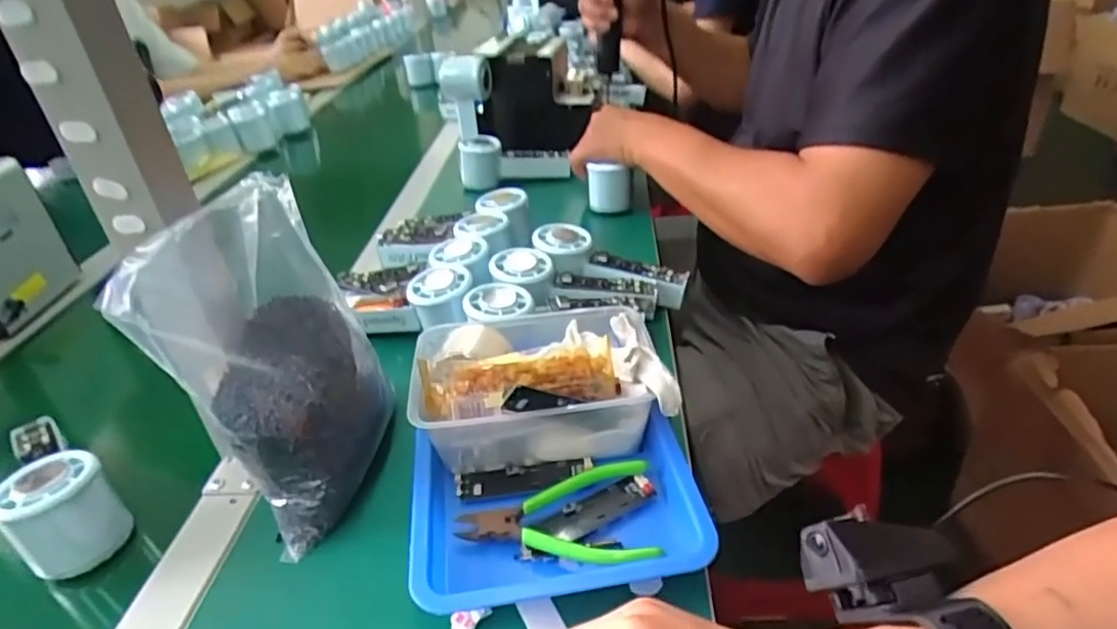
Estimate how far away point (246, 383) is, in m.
0.354
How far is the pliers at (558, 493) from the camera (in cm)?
39.6
